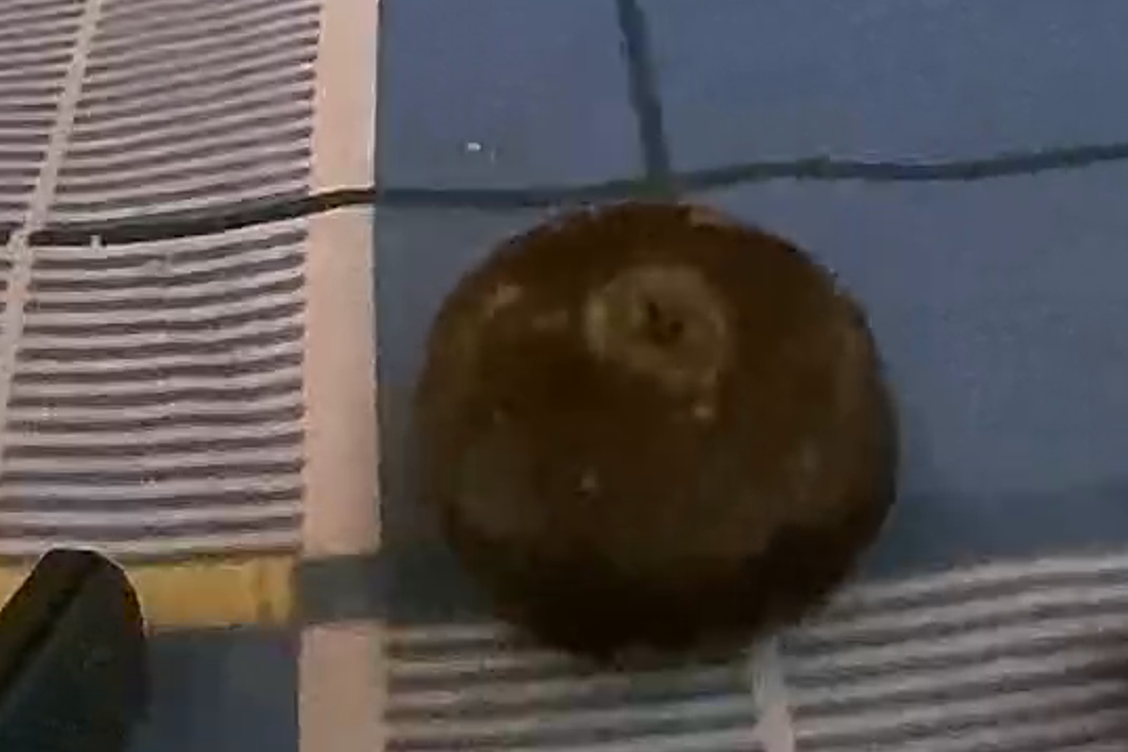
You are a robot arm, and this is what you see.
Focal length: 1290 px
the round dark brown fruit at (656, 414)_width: 4.0 cm
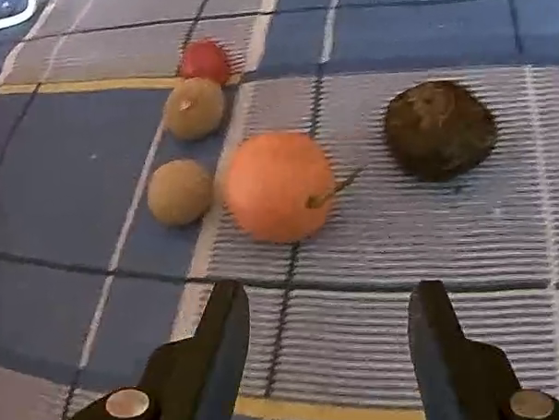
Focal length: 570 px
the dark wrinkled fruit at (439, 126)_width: 4.0 cm
